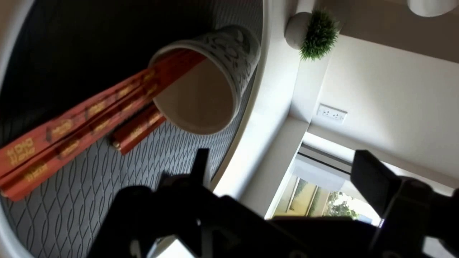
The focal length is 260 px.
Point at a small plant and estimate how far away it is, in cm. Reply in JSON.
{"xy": [319, 41], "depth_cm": 62.0}
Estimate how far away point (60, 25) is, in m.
0.157
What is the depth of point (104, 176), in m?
0.239
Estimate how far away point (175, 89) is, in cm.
27.0
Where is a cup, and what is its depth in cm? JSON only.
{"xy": [198, 103], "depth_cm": 26.9}
